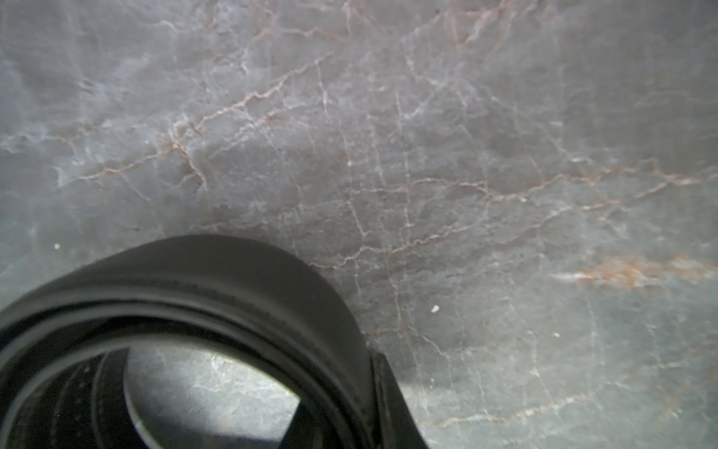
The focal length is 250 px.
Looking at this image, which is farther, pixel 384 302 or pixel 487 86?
pixel 384 302

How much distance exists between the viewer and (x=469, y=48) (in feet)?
0.231

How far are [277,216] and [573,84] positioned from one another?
0.094 m

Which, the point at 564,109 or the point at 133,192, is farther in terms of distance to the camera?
the point at 133,192

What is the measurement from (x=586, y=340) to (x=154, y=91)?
0.161 m

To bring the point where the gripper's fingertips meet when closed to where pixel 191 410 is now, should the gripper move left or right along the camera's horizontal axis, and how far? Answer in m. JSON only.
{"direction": "left", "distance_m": 0.072}

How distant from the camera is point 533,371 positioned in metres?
0.093

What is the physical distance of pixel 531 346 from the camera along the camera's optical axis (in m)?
0.091

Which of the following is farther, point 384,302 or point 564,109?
point 384,302

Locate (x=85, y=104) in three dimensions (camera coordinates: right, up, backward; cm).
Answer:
(-9.4, 3.9, -8.7)

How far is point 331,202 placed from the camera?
93 mm

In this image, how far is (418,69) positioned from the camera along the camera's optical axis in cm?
7.7

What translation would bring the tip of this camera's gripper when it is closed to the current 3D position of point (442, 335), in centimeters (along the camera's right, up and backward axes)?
(3.5, 0.9, -0.7)

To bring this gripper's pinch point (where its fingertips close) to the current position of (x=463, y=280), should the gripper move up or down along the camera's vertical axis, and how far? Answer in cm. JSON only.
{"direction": "up", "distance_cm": 3.2}

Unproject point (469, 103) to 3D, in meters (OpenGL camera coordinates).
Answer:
(0.034, 0.034, -0.075)

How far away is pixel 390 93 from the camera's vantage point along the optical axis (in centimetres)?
8.1

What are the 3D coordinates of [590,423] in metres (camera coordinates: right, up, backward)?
(0.085, -0.067, -0.091)

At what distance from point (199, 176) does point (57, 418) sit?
90mm

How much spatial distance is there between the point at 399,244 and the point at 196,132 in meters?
0.079

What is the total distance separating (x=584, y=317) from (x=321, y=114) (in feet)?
0.348

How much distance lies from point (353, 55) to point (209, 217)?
71 mm

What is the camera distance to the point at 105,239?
98 mm

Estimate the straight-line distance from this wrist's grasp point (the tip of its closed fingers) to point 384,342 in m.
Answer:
0.017

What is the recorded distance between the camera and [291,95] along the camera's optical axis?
0.085 meters

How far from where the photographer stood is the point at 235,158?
87 mm
